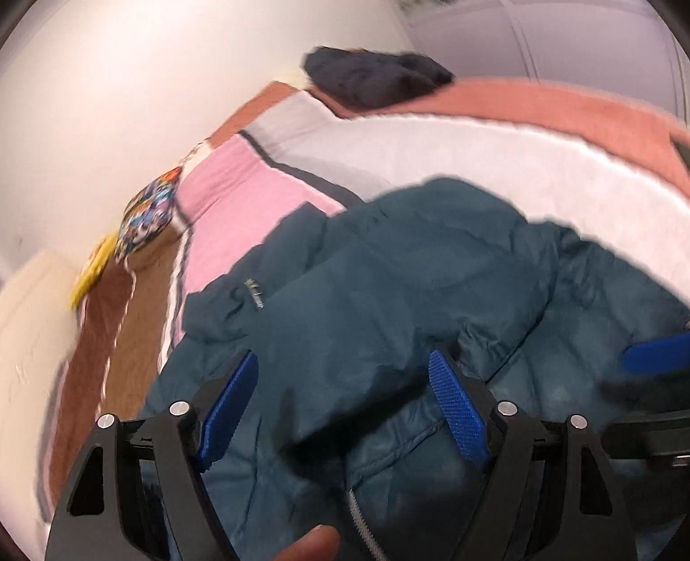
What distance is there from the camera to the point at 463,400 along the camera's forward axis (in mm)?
77

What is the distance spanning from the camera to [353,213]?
0.33 meters

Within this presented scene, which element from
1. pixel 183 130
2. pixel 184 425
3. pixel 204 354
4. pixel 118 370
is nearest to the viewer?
pixel 184 425

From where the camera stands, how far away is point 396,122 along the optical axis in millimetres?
599

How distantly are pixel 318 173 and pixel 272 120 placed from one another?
0.63m

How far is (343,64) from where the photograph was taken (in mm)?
818

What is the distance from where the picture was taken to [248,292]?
1.048 ft

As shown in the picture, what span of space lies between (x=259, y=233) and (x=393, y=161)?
26.7 centimetres

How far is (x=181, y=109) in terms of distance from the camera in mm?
1022

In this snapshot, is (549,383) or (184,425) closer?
(184,425)

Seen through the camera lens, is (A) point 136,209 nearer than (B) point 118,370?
No

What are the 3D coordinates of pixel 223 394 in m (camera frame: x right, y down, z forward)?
(-0.040, 0.037, 0.078)

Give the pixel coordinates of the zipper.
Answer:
(366, 531)

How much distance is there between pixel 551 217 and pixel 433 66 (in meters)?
0.79

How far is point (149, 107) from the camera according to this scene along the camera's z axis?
93.4 cm

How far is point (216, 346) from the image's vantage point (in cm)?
28.4

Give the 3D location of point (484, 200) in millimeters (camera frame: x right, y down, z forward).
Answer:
(122, -70, 213)

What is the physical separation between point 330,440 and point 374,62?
111.8 cm
